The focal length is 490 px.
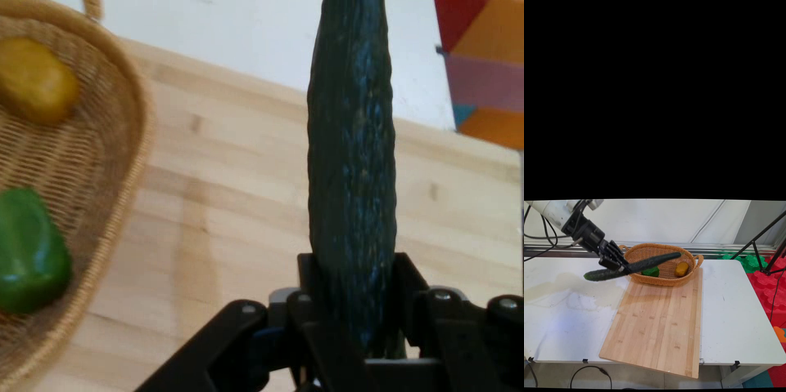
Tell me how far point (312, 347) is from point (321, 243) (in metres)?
0.06

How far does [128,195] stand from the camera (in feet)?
1.18

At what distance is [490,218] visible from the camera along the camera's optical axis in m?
0.51

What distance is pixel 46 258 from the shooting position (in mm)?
343

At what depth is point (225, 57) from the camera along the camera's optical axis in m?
0.55

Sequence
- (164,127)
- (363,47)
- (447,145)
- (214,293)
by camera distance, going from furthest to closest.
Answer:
(447,145)
(164,127)
(214,293)
(363,47)

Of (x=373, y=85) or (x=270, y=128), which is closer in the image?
(x=373, y=85)

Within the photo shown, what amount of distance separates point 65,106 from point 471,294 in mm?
400

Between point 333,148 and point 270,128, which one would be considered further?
point 270,128

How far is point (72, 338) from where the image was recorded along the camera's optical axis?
1.276 ft

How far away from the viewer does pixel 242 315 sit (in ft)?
0.42

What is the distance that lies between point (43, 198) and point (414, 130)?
37.8cm

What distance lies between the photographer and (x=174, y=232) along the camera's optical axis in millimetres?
443

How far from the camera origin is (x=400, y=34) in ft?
2.00

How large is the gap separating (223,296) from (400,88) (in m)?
0.32

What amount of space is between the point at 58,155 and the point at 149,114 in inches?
4.08

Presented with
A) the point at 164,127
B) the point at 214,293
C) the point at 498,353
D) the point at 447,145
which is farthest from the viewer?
the point at 447,145

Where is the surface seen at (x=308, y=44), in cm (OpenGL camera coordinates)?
(5.3, 17.6, -57.7)

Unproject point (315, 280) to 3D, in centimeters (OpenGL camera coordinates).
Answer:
(1.6, -2.6, -15.2)

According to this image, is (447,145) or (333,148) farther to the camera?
(447,145)

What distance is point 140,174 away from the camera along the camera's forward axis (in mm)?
376

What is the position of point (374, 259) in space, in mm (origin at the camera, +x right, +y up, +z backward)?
(36, -21, -159)

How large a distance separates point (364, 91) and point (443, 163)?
40.6cm
